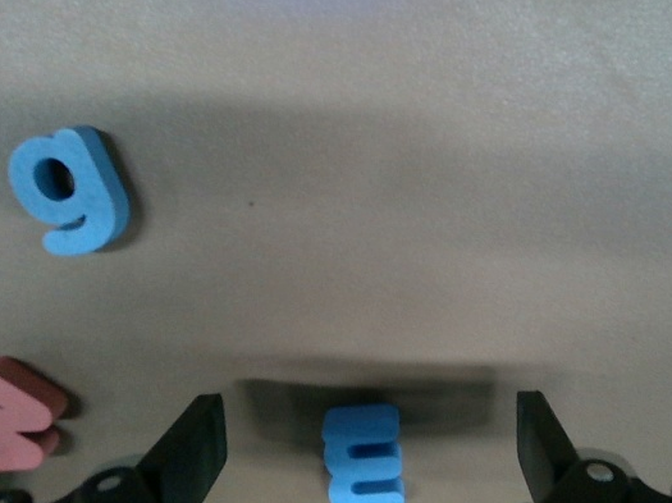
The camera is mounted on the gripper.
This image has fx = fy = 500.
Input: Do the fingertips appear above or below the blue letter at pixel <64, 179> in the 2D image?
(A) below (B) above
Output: (A) below
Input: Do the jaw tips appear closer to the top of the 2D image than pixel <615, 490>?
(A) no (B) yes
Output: (B) yes
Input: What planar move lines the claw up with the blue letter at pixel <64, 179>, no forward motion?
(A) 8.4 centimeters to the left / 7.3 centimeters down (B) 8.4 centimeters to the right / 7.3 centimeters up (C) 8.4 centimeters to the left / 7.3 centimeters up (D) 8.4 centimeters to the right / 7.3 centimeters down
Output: (C) 8.4 centimeters to the left / 7.3 centimeters up
